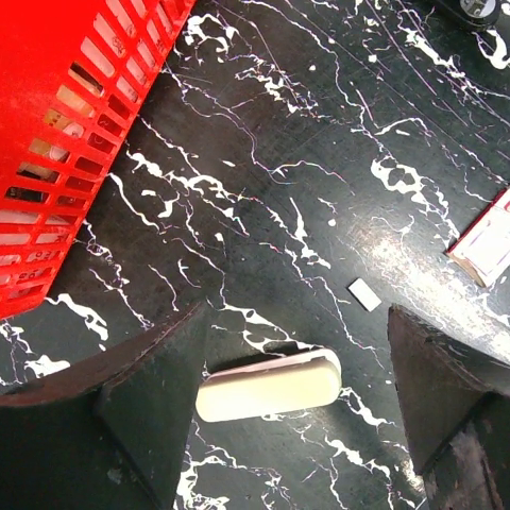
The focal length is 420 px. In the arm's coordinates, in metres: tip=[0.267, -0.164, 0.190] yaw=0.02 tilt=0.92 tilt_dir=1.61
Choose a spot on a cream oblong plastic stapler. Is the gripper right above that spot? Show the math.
Cream oblong plastic stapler: pixel (298, 381)
Spot straight below the gripper: (304, 296)
Error right in the picture: about -0.003 m
Error up in the picture: about -0.055 m
Picture right, in the arm's axes = (cos(yaw), sin(yaw)) = (cos(0.02), sin(0.02)) = (1.000, 0.020)
Picture up, in the arm's axes = (-sin(yaw), cos(yaw)) = (-0.020, 1.000)
Move = error right * picture right + error up * picture up = -0.003 * (1.000, 0.020) + (-0.055) * (-0.020, 1.000) = (-0.002, -0.055) m
Target = tip + move = (0.267, -0.164) + (-0.002, -0.055) = (0.265, -0.219) m
Distance to move = sqrt((-0.002)^2 + (-0.055)^2) = 0.055 m
Lined up (within 0.02 m)? 0.055 >= 0.02, so no
